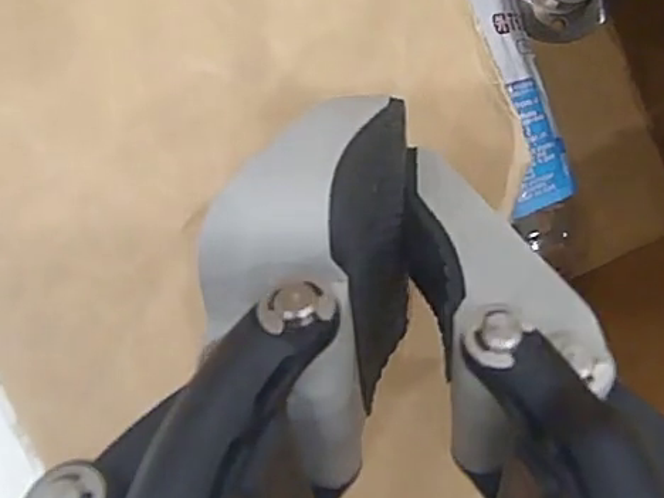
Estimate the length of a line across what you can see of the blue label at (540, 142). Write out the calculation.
Real size ≈ 4.7 cm
Edge pixels: (538, 81), (543, 207)
Size in pixels = √((543 - 538)² + (207 - 81)²) = 126 px
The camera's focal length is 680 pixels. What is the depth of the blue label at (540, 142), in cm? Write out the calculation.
Depth = focal length · real size / size in pixels = 680 · 4.7 / 126 = 25.4 cm
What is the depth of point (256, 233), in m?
0.094
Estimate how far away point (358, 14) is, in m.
0.143
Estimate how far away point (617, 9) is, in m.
0.315
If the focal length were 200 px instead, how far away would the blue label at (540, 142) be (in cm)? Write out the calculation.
Depth = focal length · real size / size in pixels = 200 · 4.7 / 126 = 7.5 cm
